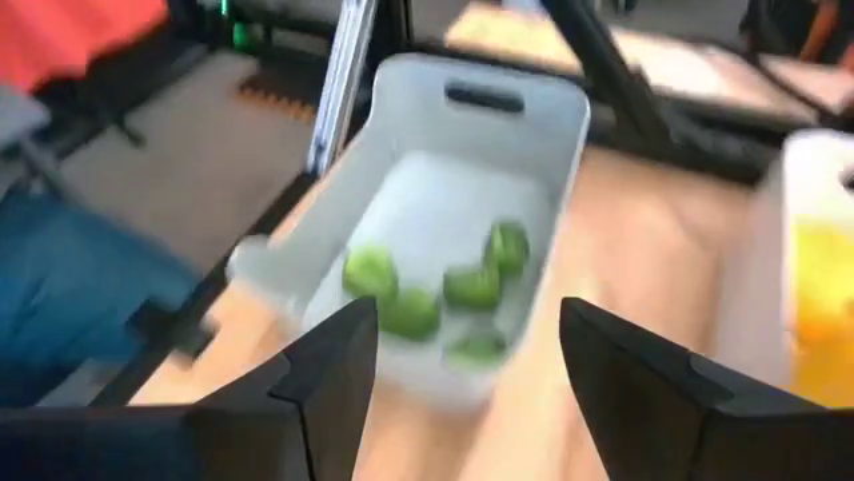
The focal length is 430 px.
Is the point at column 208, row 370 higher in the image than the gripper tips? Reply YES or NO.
NO.

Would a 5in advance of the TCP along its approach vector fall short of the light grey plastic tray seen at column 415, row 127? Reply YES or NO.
YES.

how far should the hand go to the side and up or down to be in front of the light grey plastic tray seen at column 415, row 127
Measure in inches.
Left by 0.8in; up by 0.9in.

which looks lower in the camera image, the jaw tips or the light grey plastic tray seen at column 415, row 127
The jaw tips.

